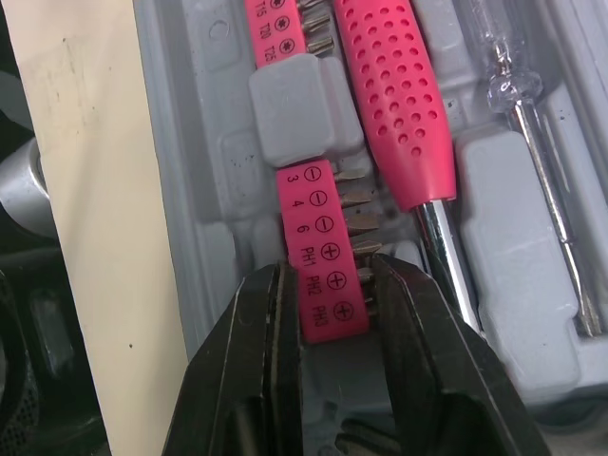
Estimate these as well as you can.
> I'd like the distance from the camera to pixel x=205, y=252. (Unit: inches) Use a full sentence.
Measured from the camera, pixel x=205, y=252 is 4.2 in away.
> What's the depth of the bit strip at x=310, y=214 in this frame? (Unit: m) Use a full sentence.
From the viewpoint of this photo, the bit strip at x=310, y=214 is 0.101 m away.
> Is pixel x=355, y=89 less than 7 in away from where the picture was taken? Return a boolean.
True
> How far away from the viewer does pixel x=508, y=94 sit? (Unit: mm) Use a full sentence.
Pixel x=508, y=94 has a depth from the camera of 97 mm.
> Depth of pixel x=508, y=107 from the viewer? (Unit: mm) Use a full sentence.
Relative to the camera, pixel x=508, y=107 sits at a depth of 97 mm.
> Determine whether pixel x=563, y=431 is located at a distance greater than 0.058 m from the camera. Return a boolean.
True
